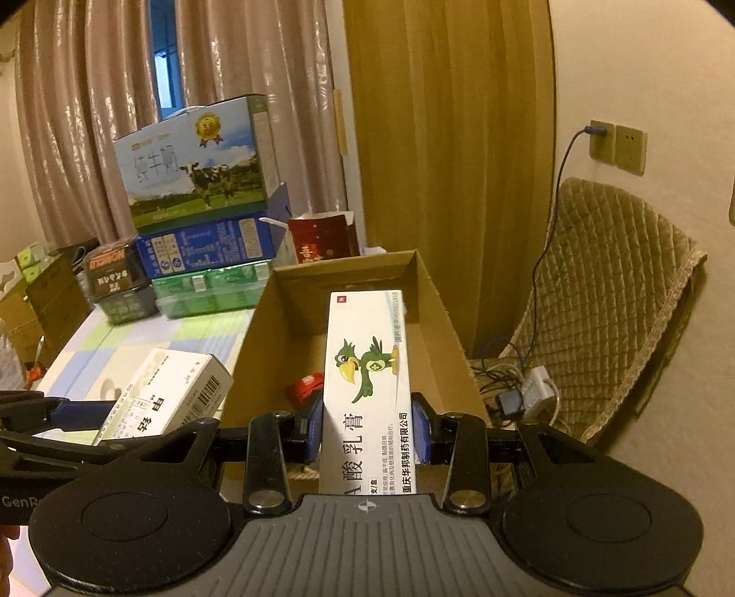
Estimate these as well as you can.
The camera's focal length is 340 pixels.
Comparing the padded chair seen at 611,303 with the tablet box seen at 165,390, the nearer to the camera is the tablet box.
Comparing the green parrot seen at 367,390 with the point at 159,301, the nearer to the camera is the green parrot seen at 367,390.
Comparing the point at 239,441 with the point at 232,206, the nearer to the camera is the point at 239,441.
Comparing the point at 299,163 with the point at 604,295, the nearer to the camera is the point at 604,295.
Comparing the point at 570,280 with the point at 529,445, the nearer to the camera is the point at 529,445.
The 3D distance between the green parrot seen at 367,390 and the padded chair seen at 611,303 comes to 62.9 centimetres.
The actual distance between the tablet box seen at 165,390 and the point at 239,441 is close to 11.5 centimetres.
